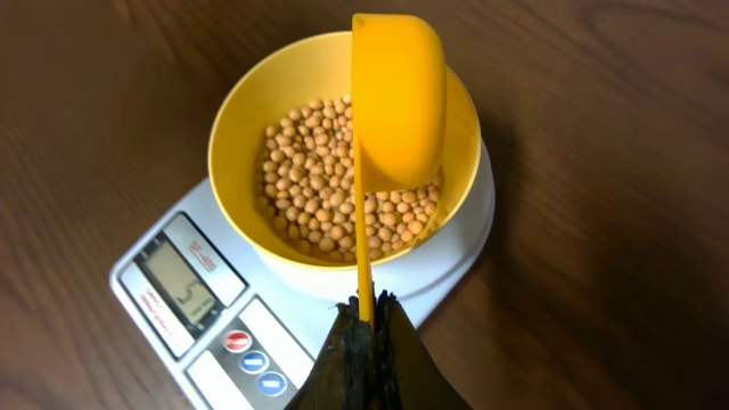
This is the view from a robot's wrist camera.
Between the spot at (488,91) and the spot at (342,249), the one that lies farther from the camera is the spot at (488,91).
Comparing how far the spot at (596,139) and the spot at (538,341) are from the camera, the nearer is the spot at (538,341).
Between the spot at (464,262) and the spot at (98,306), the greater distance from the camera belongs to the spot at (98,306).
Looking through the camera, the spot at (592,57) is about 26.8 centimeters away.
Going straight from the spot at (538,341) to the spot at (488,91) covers 16.7 centimeters.
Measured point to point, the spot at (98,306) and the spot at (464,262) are 22.2 centimeters apart.
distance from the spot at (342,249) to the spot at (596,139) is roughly 18.8 centimeters
